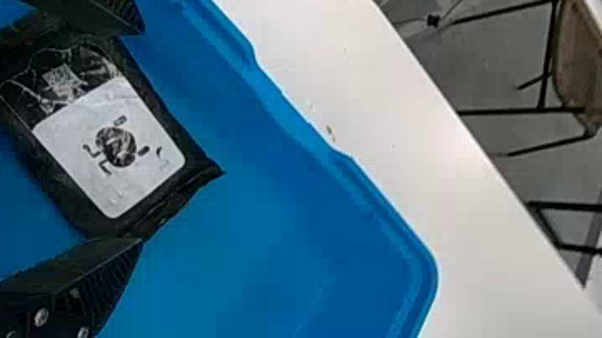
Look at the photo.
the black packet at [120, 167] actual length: 13.4 cm
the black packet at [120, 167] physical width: 8.0 cm
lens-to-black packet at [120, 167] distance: 20.5 cm
